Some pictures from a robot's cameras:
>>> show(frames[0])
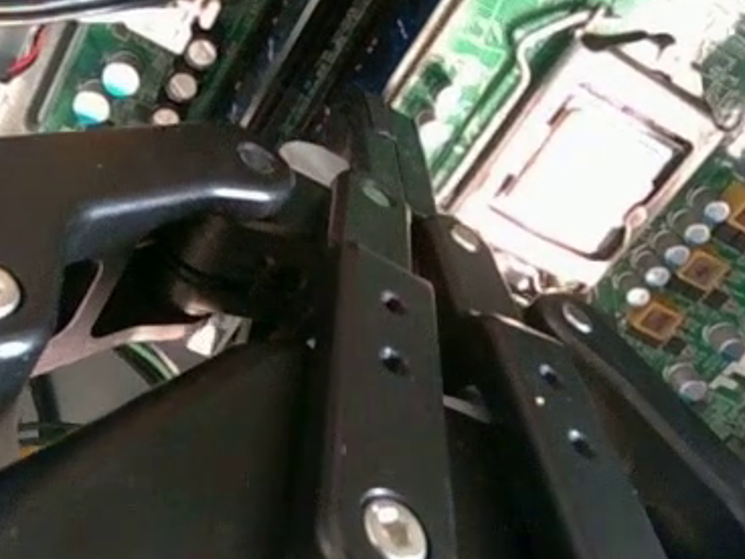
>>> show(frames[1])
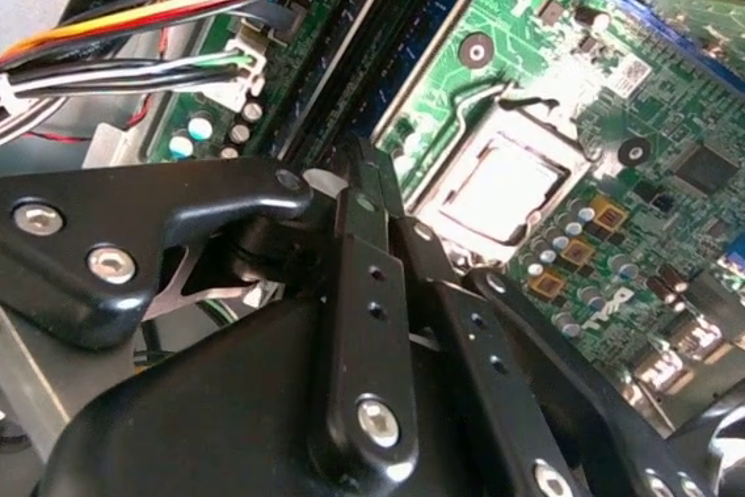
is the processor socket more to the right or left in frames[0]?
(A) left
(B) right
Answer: (B)
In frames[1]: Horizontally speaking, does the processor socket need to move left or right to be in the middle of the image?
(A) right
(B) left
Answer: (B)
